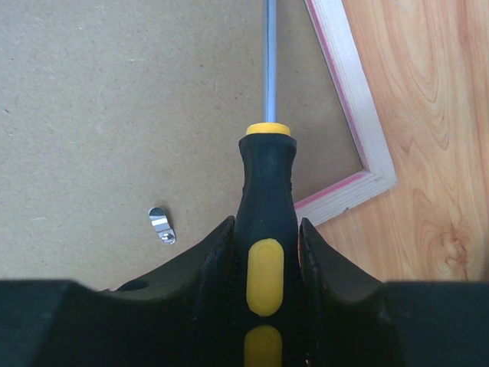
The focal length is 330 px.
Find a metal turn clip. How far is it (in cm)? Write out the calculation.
Pixel: (156, 213)
Edge pixels: (153, 207), (171, 244)
Size in the image = sqrt((171 - 153)**2 + (244 - 207)**2) = 41 px
True size ~ 2.2 cm
Depth = focal length * true size / size in the image = 330 * 2.2 / 41 = 17.7 cm
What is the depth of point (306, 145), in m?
0.179
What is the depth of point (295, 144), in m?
0.123
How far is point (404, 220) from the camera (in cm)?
21.6
